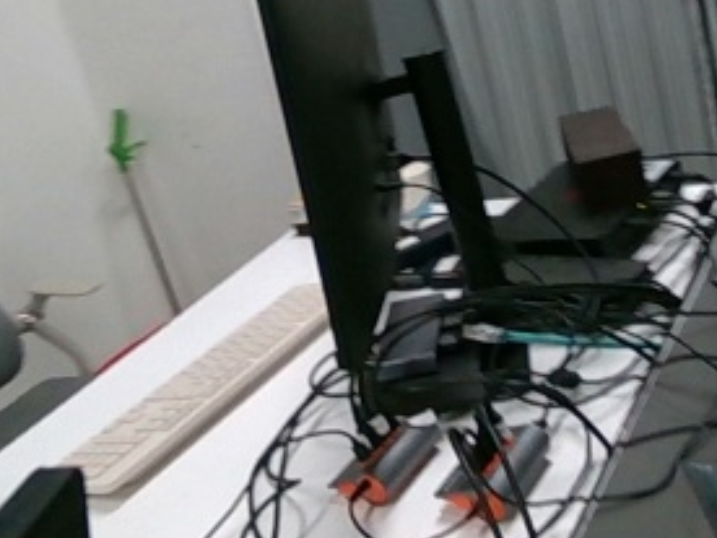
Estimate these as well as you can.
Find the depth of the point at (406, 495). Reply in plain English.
The z-distance from the camera to the point at (406, 495) is 88.6 cm.

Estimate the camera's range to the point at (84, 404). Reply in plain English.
Looking through the camera, the point at (84, 404) is about 125.8 cm away.

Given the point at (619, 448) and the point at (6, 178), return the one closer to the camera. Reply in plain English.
Comparing the point at (619, 448) and the point at (6, 178), the smaller distance from the camera belongs to the point at (619, 448).

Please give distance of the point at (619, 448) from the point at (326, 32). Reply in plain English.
Measured in 3D, the distance from the point at (619, 448) to the point at (326, 32) is 42.9 cm.

